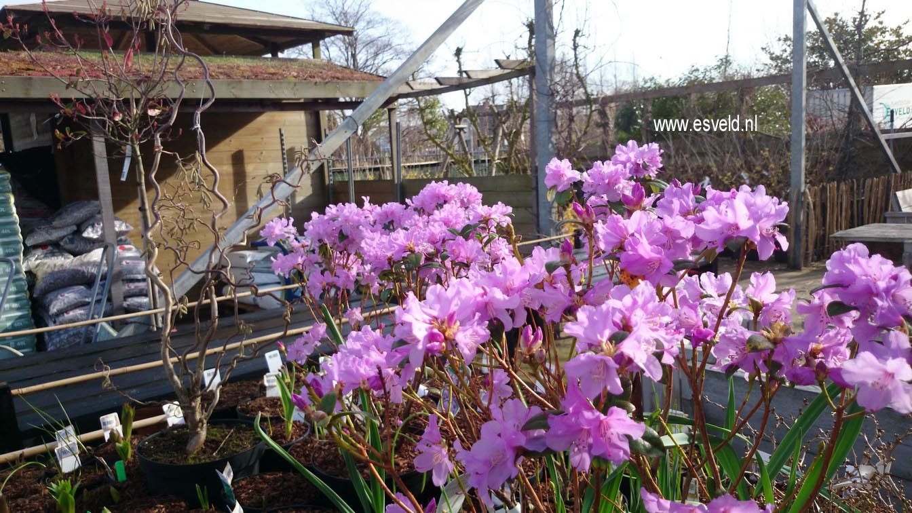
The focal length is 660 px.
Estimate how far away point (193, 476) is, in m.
1.923
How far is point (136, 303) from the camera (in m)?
5.660
